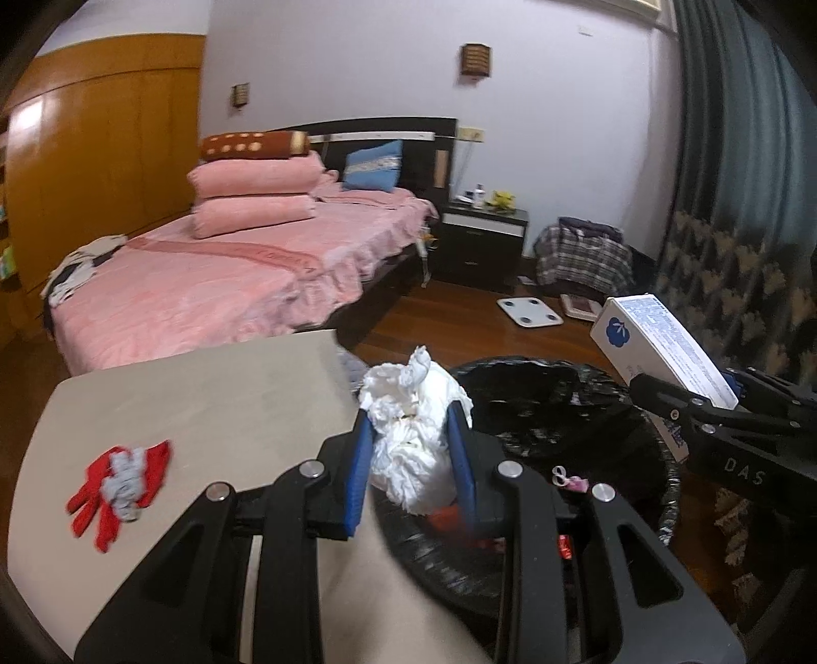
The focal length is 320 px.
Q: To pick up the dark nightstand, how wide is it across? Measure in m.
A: 0.491 m
